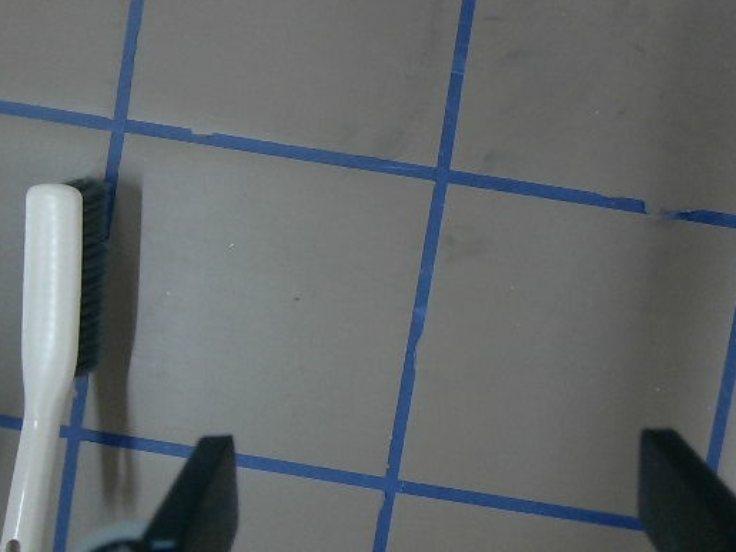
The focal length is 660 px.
[INFO] camera-to-brush handle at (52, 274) distance (metres): 0.443
[INFO] the brush handle left or right of hand: left
